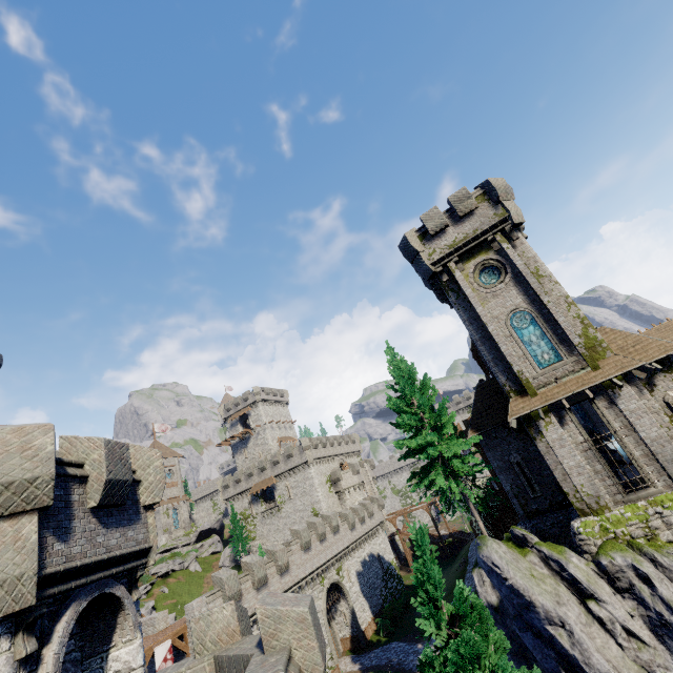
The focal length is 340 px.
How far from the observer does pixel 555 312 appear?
19484 millimetres

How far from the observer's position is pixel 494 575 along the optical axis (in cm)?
1698

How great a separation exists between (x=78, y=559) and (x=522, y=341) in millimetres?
22080

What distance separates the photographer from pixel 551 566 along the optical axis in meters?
16.4

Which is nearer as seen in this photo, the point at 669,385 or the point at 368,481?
the point at 669,385

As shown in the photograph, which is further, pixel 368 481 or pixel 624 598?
pixel 368 481

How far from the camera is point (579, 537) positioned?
16719mm

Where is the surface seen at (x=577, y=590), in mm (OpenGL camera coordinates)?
(11094, -11674, -15469)

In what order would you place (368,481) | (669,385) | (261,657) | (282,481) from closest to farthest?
(261,657), (669,385), (282,481), (368,481)

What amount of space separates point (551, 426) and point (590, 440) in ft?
5.86

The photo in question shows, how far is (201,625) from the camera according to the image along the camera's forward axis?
1004 centimetres

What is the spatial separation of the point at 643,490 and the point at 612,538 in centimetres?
284

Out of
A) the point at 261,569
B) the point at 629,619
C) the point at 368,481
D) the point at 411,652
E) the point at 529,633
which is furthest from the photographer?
the point at 368,481

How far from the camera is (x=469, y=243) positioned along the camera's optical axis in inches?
898

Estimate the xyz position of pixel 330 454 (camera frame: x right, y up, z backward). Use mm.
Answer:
(-1045, -21368, -60781)

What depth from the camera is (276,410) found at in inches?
2874

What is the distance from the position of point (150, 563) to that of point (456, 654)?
9.50 meters

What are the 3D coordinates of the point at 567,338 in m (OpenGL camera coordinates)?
(13.28, -0.09, -19.36)

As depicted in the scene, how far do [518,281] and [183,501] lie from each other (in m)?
73.6

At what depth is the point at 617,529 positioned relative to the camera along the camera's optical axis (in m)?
16.2

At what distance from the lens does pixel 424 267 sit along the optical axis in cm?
2392

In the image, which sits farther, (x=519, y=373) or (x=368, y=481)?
(x=368, y=481)

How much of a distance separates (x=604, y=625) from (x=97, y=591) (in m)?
19.4
